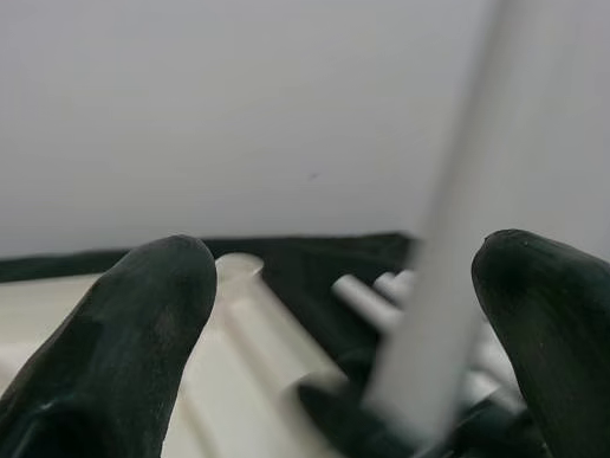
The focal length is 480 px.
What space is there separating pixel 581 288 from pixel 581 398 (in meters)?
0.016

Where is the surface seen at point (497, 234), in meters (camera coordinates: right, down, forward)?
(0.040, 0.001, 0.098)

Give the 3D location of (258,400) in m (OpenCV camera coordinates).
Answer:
(-0.037, 0.139, 0.387)

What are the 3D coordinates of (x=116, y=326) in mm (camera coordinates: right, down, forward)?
(-26, 13, 65)

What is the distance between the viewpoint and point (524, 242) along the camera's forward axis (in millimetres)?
88

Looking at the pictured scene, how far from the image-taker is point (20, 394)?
0.057 m

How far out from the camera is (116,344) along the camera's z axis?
0.205 ft

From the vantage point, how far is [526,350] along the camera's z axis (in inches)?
3.30

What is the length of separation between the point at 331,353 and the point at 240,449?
5.68 inches

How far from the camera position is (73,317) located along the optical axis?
0.067 metres

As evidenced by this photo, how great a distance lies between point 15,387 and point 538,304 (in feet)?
0.255

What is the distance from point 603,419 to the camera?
0.210 ft

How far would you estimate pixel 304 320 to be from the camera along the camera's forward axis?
1.675 feet

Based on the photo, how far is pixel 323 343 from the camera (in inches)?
18.63

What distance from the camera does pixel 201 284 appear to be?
9.3cm

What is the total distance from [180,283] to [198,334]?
1.7cm
